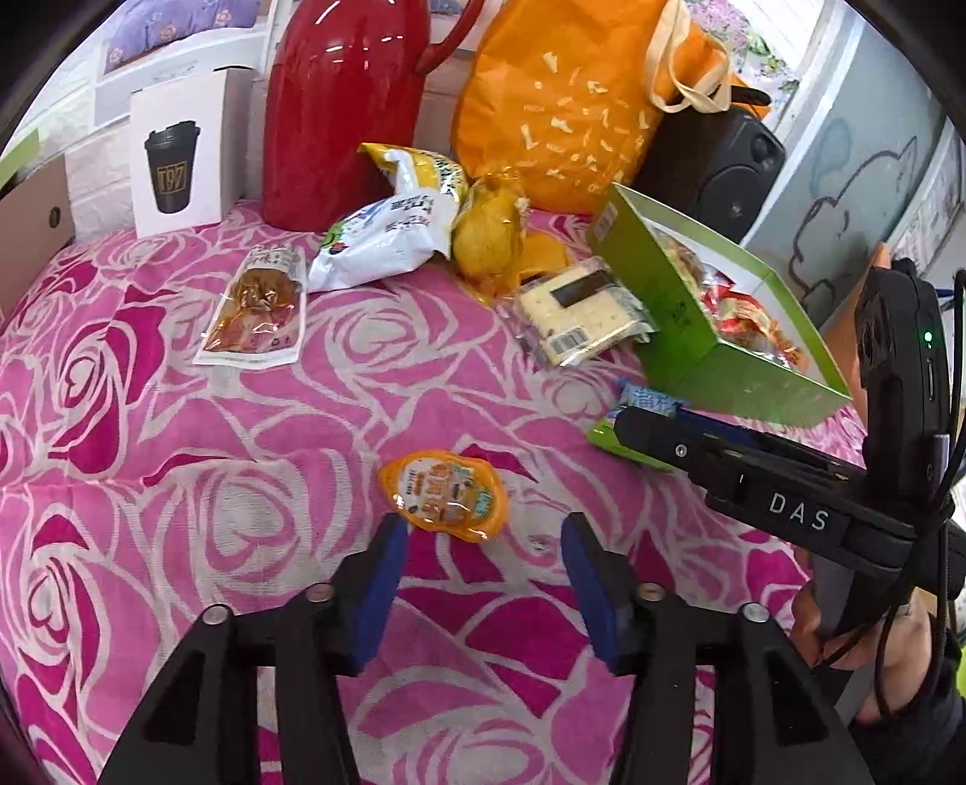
Drawing a vertical line through the white packet at pixel (263, 336), how many of the yellow packet at pixel (444, 491) and the white packet at pixel (263, 336) lie strictly to its left in the picture: one or none? -> None
Which way should the wrist camera pan, right or left, to push the white packet at pixel (263, 336) out of the image soonest? -> Right
